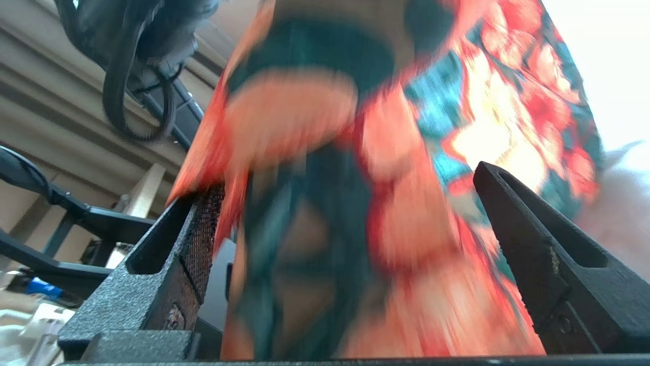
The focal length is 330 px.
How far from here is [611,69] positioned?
0.365 metres

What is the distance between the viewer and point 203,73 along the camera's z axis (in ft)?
4.330
